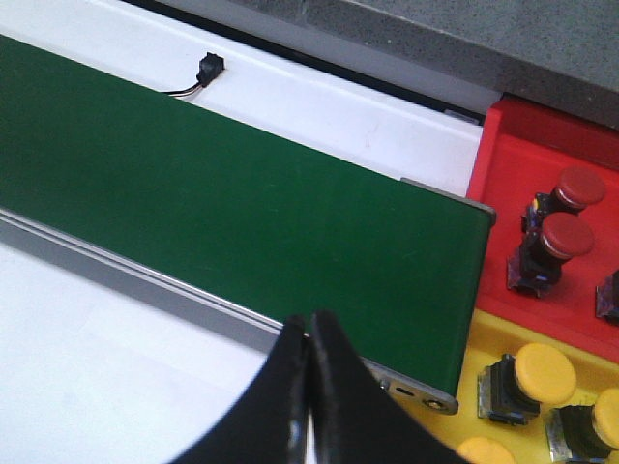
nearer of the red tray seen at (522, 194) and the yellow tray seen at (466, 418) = the yellow tray
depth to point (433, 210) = 370 millimeters
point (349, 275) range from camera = 334 millimeters
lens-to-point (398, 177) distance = 471 millimeters
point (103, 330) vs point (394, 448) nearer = point (394, 448)
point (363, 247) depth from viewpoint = 346 millimeters
